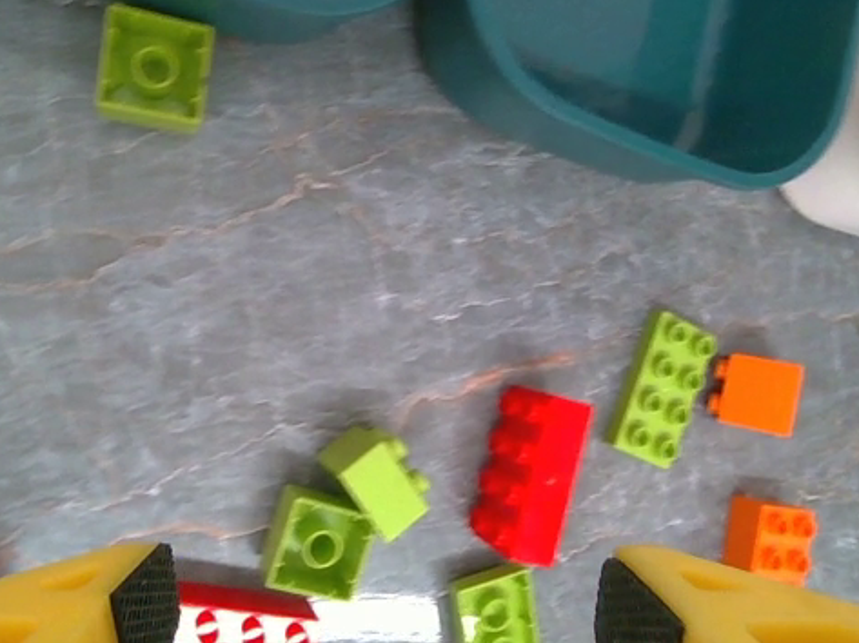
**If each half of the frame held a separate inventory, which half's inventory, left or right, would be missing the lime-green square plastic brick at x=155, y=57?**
right

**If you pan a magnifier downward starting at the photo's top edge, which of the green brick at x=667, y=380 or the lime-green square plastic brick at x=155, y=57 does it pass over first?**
the lime-green square plastic brick

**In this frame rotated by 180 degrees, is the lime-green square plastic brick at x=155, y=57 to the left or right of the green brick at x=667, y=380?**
right

